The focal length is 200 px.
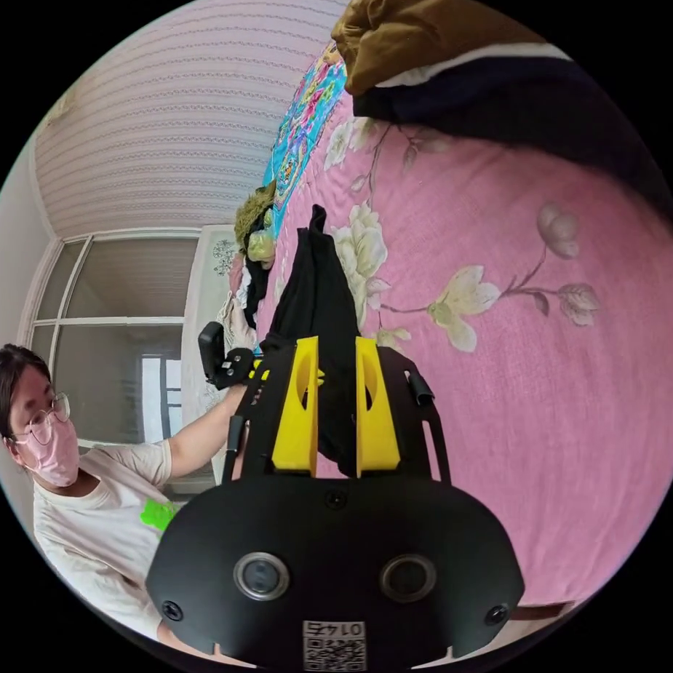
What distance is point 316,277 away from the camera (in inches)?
13.08

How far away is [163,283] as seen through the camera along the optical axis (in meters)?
1.327

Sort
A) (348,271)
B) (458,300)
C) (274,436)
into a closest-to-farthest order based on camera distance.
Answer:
(274,436), (458,300), (348,271)

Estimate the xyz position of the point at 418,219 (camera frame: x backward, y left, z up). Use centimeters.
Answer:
(-14.9, -7.0, 9.9)

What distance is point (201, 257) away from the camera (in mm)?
1362

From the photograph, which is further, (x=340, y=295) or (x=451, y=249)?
(x=340, y=295)

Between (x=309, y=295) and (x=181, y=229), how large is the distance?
193.0 cm

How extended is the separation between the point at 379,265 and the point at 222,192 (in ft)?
5.800

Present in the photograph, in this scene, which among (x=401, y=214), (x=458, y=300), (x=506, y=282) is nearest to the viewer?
(x=506, y=282)

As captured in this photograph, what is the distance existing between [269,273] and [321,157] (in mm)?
479

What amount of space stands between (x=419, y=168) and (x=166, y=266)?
2.052 metres

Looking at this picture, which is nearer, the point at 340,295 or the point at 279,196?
the point at 340,295

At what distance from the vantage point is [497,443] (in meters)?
0.091

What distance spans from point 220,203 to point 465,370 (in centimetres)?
195.3

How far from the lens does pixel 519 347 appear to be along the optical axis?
8.5 cm

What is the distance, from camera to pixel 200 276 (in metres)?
1.313

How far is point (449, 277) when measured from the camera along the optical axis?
0.128 meters

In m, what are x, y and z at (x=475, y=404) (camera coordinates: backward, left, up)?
(-0.108, -0.088, -0.043)

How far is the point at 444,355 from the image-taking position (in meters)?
0.130

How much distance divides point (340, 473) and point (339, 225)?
37.2 cm

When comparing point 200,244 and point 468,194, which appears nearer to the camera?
point 468,194

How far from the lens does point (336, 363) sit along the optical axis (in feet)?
0.894

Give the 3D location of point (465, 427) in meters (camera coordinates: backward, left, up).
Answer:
(-0.113, -0.087, -0.061)
